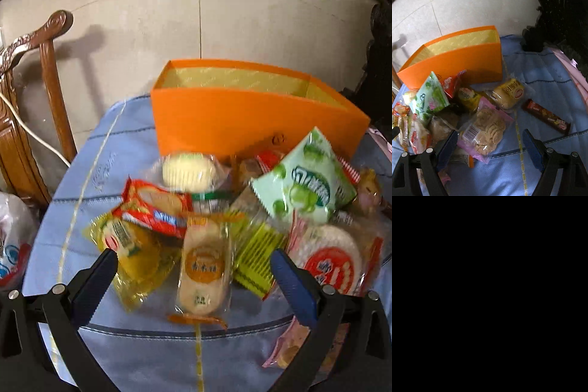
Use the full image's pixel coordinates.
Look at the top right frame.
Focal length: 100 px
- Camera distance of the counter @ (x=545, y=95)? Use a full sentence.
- Measured from the camera, the counter @ (x=545, y=95) is 22.5 centimetres away.
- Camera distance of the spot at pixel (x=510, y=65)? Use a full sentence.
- Measured from the camera, the spot at pixel (x=510, y=65) is 30.6 centimetres away.
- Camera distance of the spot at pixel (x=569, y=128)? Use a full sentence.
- Measured from the camera, the spot at pixel (x=569, y=128) is 15.2 centimetres away.
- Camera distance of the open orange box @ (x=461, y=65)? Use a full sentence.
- Measured from the camera, the open orange box @ (x=461, y=65) is 21.7 centimetres away.
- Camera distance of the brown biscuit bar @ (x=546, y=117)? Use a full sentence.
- Measured from the camera, the brown biscuit bar @ (x=546, y=117) is 17.7 centimetres away.
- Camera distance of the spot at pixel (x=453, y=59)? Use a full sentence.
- Measured from the camera, the spot at pixel (x=453, y=59) is 20.2 centimetres away.
